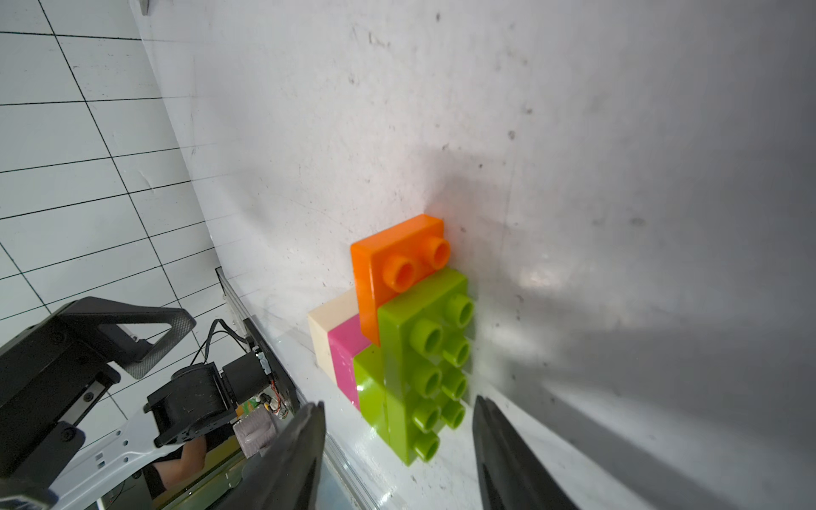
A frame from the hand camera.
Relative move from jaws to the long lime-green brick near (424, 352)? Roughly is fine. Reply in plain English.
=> The move is 0 inches right, 1 inch up and 0 inches forward.
